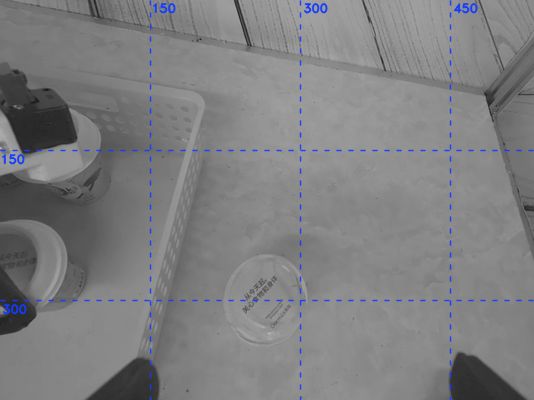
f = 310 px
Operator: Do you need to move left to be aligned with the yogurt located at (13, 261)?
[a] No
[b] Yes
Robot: [b]
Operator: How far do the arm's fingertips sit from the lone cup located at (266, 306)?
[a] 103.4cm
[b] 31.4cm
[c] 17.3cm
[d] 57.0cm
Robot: [c]
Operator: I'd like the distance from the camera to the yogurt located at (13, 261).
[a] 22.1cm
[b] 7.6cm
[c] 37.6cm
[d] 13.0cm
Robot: [a]
